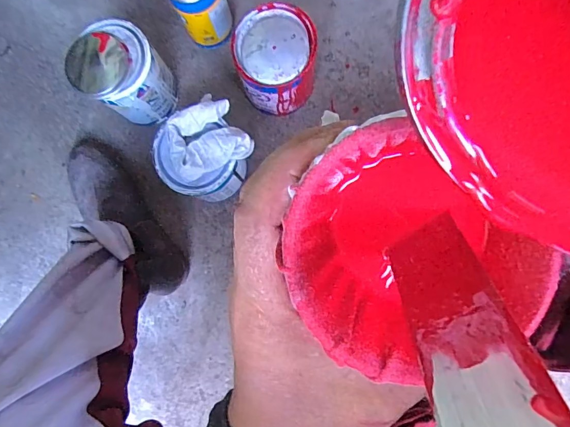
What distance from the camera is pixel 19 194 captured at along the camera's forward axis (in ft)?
2.136

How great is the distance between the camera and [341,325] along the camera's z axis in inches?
5.20

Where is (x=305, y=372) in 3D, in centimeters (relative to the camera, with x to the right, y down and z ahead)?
(0.8, 6.4, 16.5)

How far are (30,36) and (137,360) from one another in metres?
0.574

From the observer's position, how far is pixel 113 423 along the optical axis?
0.974 ft

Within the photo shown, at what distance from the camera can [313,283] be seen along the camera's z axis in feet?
0.441

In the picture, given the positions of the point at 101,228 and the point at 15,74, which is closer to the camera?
the point at 101,228

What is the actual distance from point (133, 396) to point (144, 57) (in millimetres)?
495

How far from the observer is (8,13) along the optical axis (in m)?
0.671

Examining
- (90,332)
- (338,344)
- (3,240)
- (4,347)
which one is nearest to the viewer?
(338,344)

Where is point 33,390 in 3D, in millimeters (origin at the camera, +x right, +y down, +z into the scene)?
(-169, 119, 260)

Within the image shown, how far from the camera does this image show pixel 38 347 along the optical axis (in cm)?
30.3

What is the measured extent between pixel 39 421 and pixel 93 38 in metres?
0.454

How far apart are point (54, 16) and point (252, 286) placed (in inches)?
28.52

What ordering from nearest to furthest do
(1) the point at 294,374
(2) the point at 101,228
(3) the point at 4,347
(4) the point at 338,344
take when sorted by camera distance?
(4) the point at 338,344 → (1) the point at 294,374 → (3) the point at 4,347 → (2) the point at 101,228

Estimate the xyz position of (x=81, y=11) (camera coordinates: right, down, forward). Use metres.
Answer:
(-0.340, -0.339, 0.661)

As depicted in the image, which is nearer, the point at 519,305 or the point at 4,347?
the point at 519,305

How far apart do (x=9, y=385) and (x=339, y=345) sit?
25.4 cm

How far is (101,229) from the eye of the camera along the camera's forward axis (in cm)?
46.4

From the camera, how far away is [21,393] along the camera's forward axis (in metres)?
0.255

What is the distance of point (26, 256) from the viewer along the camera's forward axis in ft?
2.110

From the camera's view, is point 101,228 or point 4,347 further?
point 101,228

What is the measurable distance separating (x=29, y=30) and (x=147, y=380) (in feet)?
2.028
